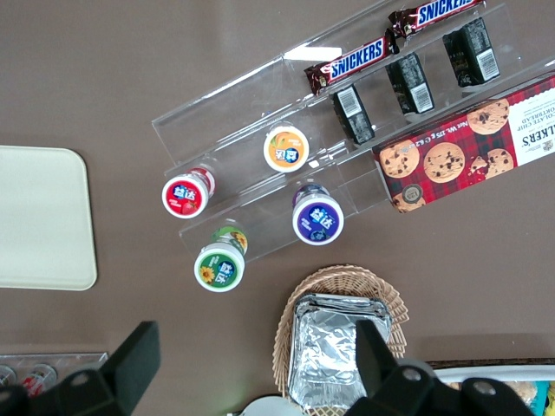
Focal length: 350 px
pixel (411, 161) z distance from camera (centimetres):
41.1
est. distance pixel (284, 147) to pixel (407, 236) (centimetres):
33.6
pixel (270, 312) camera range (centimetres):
64.2
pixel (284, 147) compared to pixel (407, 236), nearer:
pixel (284, 147)
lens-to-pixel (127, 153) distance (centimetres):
57.5
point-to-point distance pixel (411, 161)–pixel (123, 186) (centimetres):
45.9
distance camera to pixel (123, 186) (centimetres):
58.7
